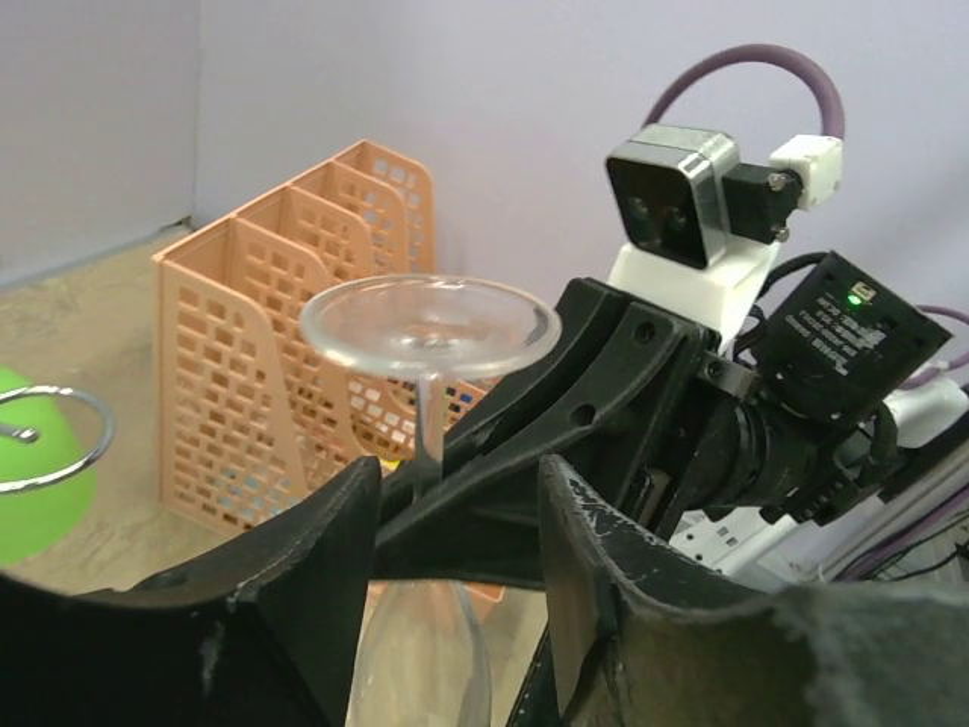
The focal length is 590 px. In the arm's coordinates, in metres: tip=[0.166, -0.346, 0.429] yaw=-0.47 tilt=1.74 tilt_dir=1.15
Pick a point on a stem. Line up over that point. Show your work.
Stem: at (429, 439)
Going straight down, the gripper lands at: (413, 570)
Error right in the image ≈ -0.006 m (measured in the arm's xy plane; from this camera angle, the point appears right of the landing spot)
Error up in the image ≈ 0.021 m
Image right, in the arm's axes = (cos(yaw), sin(yaw)) = (cos(-0.47), sin(-0.47)) = (0.892, -0.453)
Image up, in the arm's axes = (-sin(yaw), cos(yaw)) = (0.453, 0.892)
Move = error right × image right + error up × image up = -0.006 × (0.892, -0.453) + 0.021 × (0.453, 0.892) = (0.004, 0.021) m
Goal = tip + move = (0.166, -0.346) + (0.004, 0.021) = (0.170, -0.325) m
Length of the move = √(0.004² + 0.021²) = 0.021 m
Lined up already (within 0.02 m)? 0.021 ≥ 0.02, so no
